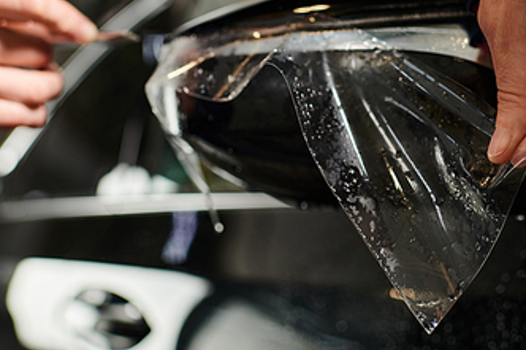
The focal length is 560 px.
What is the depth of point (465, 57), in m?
0.286
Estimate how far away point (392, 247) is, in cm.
26.8
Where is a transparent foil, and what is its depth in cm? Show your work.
Position in the image: (373, 148)
Endpoints: (176, 40), (496, 239)
Apparent size = sqrt((496 - 176)^2 + (239 - 40)^2) = 377 px
True size: about 19.0 cm
Distance = focal length * true size / apparent size = 560 * 19.0 / 377 = 28.2 cm
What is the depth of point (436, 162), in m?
0.279
